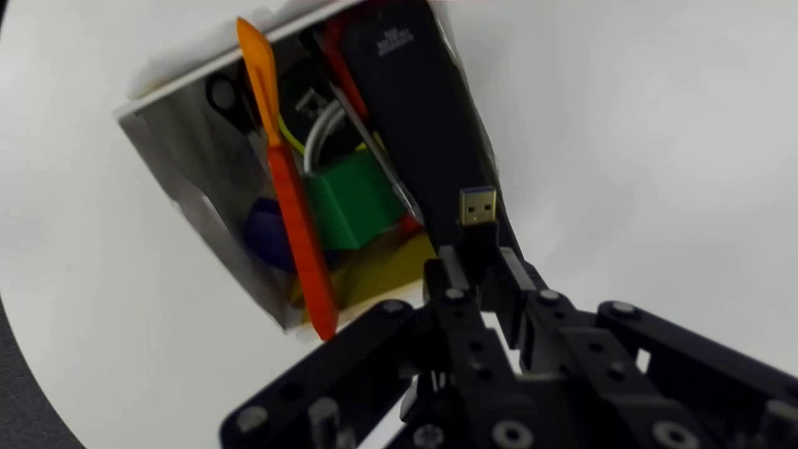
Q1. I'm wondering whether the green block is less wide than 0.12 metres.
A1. yes

